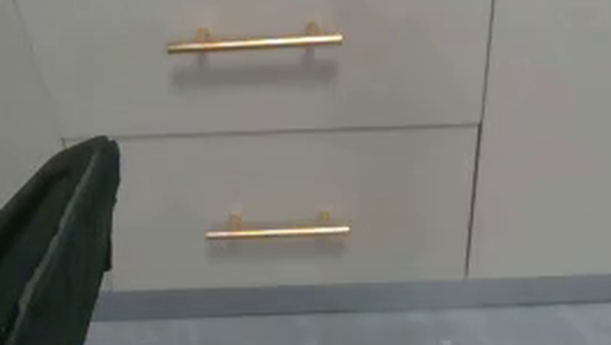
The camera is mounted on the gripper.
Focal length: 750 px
> Work out how far point (x=256, y=192) is from the camera's viewpoint. (Unit: centimeters) Leave out the unit.
80.7
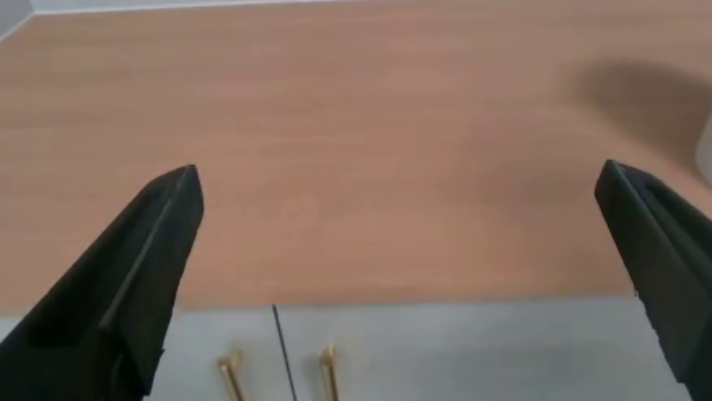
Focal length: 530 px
> Work out how far point (x=49, y=82) is from the camera's viewpoint. (Unit: centimeters) Leave out the unit.
63.4
